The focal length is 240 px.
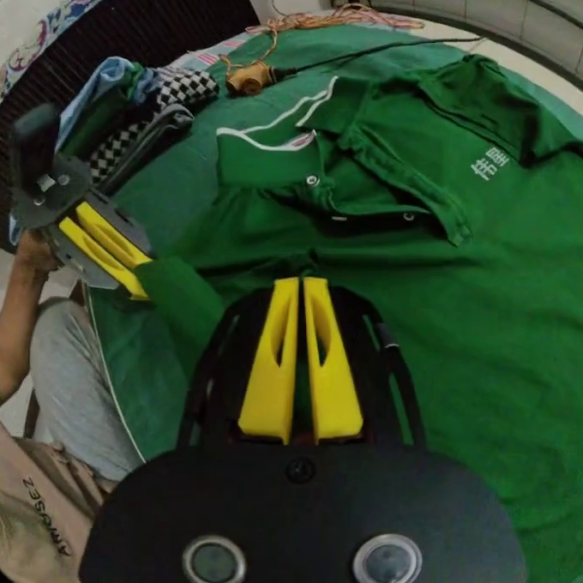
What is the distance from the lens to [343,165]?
9.57 inches

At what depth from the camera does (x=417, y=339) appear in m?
0.182

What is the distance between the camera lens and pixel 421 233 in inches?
7.70

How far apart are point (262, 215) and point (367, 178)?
4.61 inches

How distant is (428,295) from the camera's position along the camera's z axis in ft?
0.610

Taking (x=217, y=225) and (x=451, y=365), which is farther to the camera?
(x=217, y=225)

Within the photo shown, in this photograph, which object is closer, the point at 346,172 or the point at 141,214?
the point at 346,172

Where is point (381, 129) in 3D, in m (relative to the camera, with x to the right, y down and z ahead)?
(0.106, -0.194, 0.239)

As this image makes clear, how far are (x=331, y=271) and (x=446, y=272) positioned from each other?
104 mm

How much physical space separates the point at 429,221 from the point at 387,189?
5.4 centimetres

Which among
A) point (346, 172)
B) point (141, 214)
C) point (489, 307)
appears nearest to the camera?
point (489, 307)

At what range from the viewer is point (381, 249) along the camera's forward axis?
199 mm

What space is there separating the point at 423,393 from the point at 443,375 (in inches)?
0.88

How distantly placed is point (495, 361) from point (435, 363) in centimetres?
5.6

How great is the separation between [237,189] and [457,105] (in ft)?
1.067

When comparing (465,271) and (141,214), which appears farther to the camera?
(141,214)

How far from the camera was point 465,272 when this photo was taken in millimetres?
179

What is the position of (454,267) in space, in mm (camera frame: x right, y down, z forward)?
(143, -20, 182)

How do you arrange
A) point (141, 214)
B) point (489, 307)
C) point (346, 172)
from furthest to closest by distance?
1. point (141, 214)
2. point (346, 172)
3. point (489, 307)

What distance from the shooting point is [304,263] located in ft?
0.717

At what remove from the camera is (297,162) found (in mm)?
257

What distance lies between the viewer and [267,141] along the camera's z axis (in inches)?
11.84

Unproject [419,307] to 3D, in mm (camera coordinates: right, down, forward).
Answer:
(108, 14, 186)
